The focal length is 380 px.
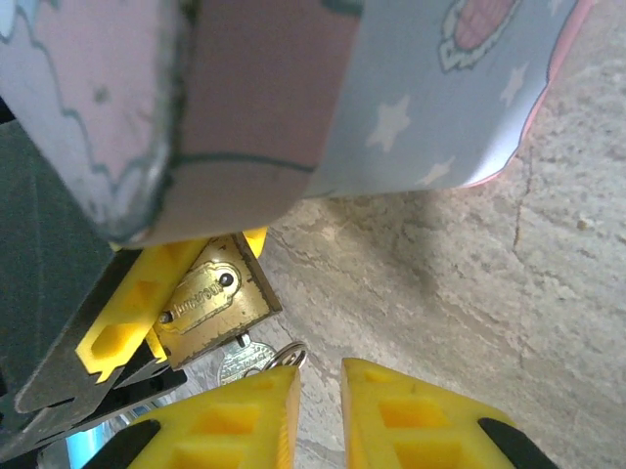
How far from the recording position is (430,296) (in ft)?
0.312

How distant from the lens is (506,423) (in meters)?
0.062

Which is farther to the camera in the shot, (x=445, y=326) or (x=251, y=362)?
(x=251, y=362)

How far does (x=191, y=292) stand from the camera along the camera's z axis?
0.090m

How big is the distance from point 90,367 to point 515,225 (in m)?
0.093

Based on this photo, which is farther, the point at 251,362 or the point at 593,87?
the point at 251,362

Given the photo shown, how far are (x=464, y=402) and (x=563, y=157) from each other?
0.049m

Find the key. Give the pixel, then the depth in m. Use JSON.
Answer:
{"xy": [245, 363], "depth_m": 0.160}

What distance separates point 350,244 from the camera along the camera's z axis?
112 mm

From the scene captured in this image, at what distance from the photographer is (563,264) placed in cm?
7.4

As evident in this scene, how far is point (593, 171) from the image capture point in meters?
0.068

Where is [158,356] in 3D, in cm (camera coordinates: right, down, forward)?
(-3.9, 3.0, 9.4)

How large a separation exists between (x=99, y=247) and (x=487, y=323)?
0.268 ft

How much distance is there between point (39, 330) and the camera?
0.068 meters

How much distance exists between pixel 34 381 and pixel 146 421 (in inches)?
0.89

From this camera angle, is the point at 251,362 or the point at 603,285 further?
the point at 251,362

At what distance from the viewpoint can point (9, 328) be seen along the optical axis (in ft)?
0.229

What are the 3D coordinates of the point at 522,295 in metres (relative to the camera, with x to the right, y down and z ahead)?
(0.044, 0.013, 0.080)
